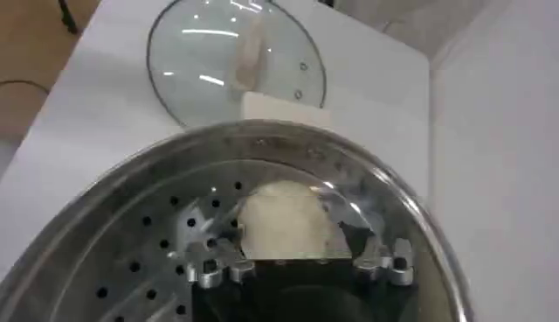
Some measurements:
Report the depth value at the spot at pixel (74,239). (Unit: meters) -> The spot at pixel (74,239) sits about 0.165 m away.
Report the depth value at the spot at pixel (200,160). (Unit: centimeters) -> Depth: 23.3 cm.
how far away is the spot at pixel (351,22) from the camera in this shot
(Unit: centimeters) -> Roughly 56.9 cm.
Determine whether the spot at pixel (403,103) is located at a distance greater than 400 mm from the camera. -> yep
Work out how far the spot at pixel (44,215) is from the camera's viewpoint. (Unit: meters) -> 0.323 m or so.
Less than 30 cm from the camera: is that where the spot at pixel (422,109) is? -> nope
